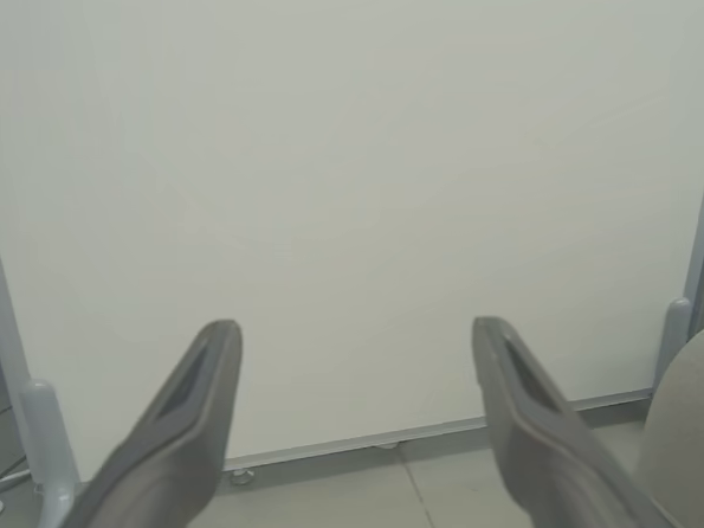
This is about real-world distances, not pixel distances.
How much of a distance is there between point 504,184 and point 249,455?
49.7cm

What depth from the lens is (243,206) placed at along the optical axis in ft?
2.17

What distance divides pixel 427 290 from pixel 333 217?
0.17 meters

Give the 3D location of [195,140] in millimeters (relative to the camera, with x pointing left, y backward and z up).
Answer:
(168, -622, 133)

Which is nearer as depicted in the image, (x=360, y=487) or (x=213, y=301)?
(x=213, y=301)

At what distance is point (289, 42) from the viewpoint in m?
0.61

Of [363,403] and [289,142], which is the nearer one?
[289,142]

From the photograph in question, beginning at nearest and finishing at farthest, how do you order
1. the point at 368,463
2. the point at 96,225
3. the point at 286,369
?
the point at 96,225 < the point at 286,369 < the point at 368,463

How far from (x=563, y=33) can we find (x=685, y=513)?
553 millimetres

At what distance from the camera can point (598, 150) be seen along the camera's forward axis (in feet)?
2.47

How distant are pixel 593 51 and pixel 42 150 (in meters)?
0.64

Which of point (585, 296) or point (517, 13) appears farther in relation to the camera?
point (585, 296)

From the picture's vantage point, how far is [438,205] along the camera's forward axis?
2.372ft

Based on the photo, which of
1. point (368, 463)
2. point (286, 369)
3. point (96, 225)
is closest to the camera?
point (96, 225)

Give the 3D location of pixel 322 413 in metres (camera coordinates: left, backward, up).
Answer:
(0.041, -0.798, -0.206)

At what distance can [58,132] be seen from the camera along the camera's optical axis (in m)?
0.58

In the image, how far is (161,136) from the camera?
0.61 m

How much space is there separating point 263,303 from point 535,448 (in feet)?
2.15

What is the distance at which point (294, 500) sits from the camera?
82.0 centimetres

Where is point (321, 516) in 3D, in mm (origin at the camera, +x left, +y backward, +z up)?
(42, -788, -343)

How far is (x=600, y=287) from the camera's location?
0.84 metres

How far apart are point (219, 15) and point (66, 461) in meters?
0.56

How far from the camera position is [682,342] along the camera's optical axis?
0.90m
